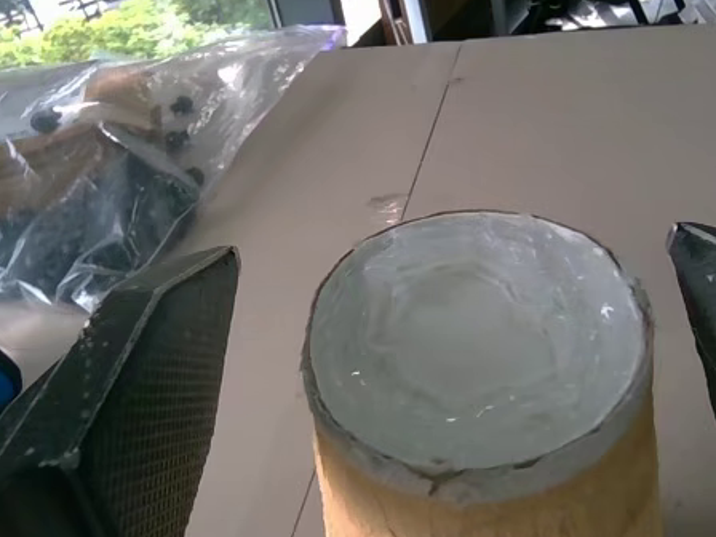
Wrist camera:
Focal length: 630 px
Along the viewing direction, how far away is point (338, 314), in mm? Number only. 95
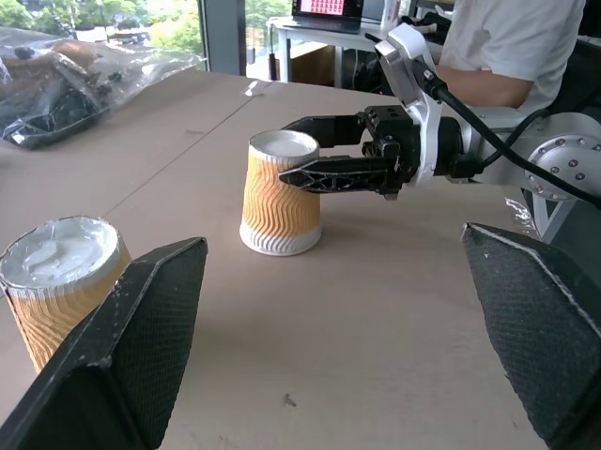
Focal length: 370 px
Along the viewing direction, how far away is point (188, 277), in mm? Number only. 85
